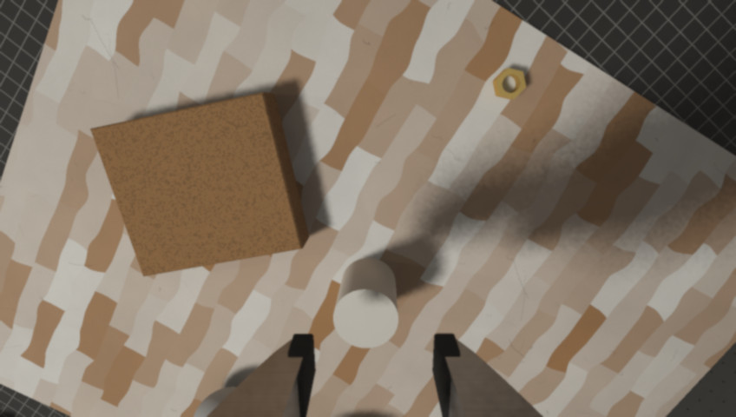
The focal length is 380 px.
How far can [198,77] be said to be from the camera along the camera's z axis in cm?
19.2

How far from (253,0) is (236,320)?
6.77 inches

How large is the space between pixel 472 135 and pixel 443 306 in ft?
0.315

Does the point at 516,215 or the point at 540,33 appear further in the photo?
the point at 516,215

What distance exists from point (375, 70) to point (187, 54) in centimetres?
9.4

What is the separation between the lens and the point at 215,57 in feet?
0.623

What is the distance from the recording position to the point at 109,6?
18.6cm

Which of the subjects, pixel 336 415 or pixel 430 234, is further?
pixel 336 415

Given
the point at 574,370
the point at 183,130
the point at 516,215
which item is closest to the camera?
the point at 183,130

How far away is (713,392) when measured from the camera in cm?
50.2

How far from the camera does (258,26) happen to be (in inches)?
7.31

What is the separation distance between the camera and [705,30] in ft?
0.592

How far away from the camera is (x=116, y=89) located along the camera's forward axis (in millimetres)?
195

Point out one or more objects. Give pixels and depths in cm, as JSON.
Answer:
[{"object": "box", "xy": [204, 183], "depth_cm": 18.5}, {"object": "nut", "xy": [517, 79], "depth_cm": 18.3}, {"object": "cylinder", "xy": [366, 304], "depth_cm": 17.7}]

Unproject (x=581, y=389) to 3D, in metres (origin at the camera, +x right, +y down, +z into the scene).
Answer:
(0.128, 0.108, 0.228)

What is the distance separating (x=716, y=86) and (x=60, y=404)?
0.414 meters

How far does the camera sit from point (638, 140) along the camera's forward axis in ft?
0.631

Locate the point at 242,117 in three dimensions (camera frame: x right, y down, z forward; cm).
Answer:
(-5.8, -4.2, 17.6)
